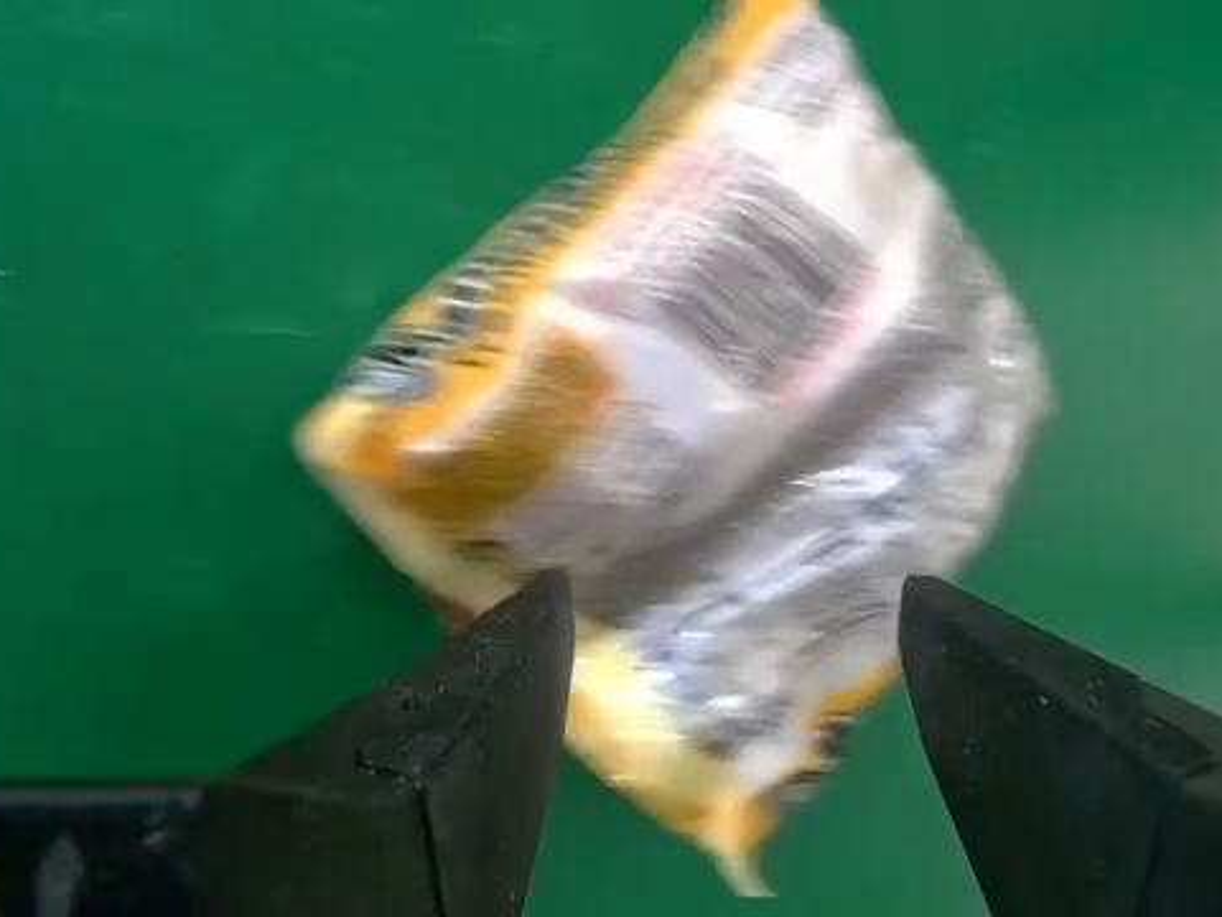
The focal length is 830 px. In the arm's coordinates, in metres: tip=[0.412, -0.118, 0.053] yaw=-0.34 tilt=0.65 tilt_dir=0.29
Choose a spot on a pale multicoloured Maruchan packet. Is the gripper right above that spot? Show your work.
Pale multicoloured Maruchan packet: pixel (698, 403)
Spot straight below the gripper: (639, 587)
Offset right in the image ≈ 0.004 m
Offset up in the image ≈ 0.029 m
Image right, in the arm's axes = (cos(yaw), sin(yaw)) = (cos(-0.34), sin(-0.34)) = (0.943, -0.333)
Image up, in the arm's axes = (-sin(yaw), cos(yaw)) = (0.333, 0.943)
Move = offset right · image right + offset up · image up = 0.004 · (0.943, -0.333) + 0.029 · (0.333, 0.943) = (0.013, 0.026) m
Target = tip + move = (0.412, -0.118) + (0.013, 0.026) = (0.425, -0.092) m
Distance to move = √(0.013² + 0.026²) = 0.029 m
Lined up (within 0.02 m)? 0.029 ≥ 0.02, so no
